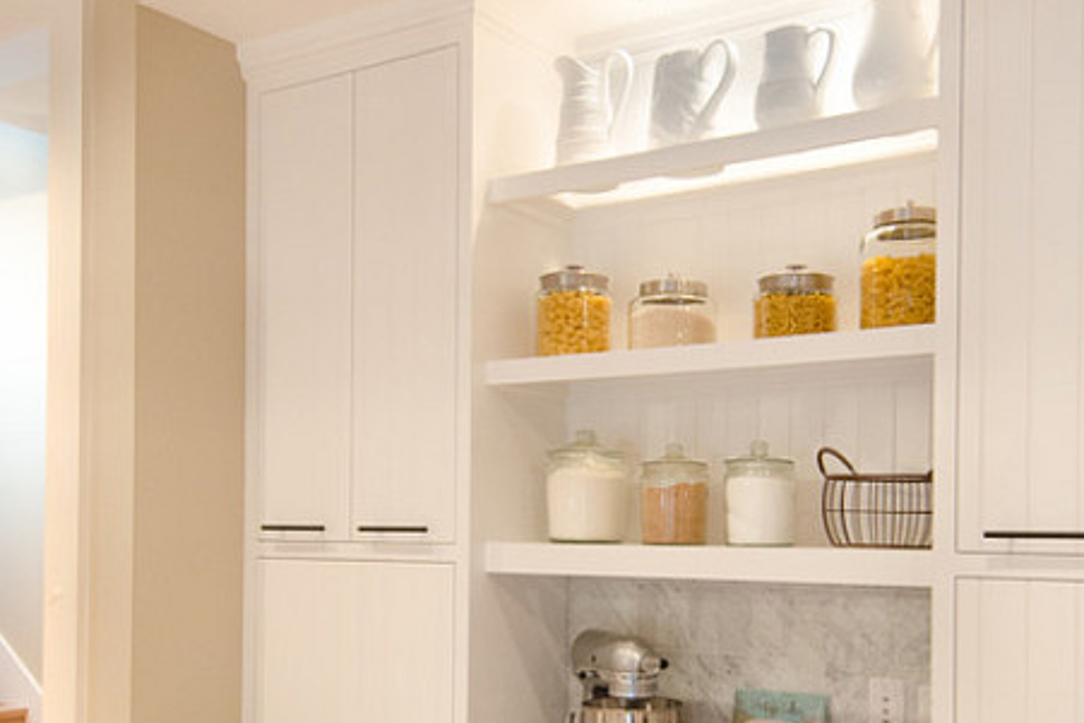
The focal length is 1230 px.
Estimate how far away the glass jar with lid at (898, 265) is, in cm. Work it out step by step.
Opposite edges: (898, 207), (898, 327)
Real span ~ 20.4 cm
Span in pixels = 327 - 207 = 120 px
Depth = focal length * real span / span in pixels = 1230 * 20.4 / 120 = 209.1 cm
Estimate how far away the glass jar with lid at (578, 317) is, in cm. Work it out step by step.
Opposite edges: (574, 266), (574, 355)
Real span ~ 18.1 cm
Span in pixels = 355 - 266 = 89 px
Depth = focal length * real span / span in pixels = 1230 * 18.1 / 89 = 250.1 cm
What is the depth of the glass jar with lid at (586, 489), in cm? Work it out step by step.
Opposite edges: (586, 434), (586, 545)
Real span ~ 22.6 cm
Span in pixels = 545 - 434 = 111 px
Depth = focal length * real span / span in pixels = 1230 * 22.6 / 111 = 250.4 cm
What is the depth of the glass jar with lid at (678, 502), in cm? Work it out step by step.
Opposite edges: (673, 445), (673, 546)
Real span ~ 20.2 cm
Span in pixels = 546 - 445 = 101 px
Depth = focal length * real span / span in pixels = 1230 * 20.2 / 101 = 246.0 cm
